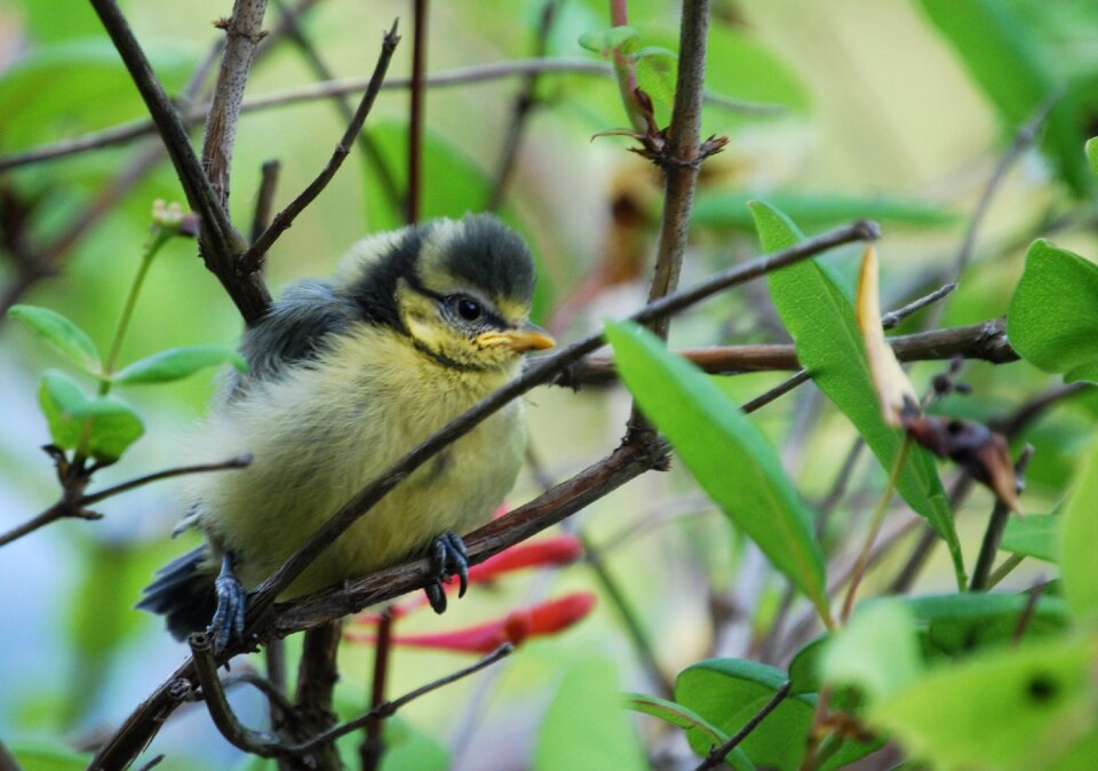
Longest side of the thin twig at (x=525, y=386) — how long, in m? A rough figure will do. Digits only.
0.11
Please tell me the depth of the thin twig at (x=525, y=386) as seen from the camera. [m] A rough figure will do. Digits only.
0.30
